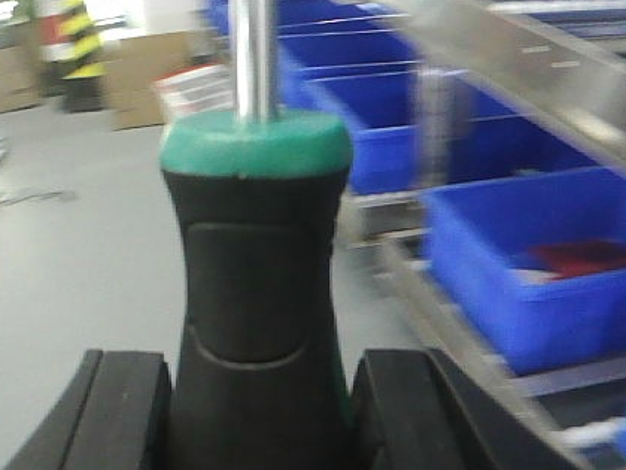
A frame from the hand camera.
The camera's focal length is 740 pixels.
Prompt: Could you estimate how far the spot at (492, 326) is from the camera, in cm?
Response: Roughly 116.4 cm.

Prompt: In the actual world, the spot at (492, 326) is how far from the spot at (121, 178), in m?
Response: About 1.752 m apart.

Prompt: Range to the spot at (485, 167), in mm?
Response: It's about 1724 mm away.

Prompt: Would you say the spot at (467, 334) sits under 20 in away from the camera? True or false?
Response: False.

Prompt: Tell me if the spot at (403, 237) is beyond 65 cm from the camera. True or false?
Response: True.

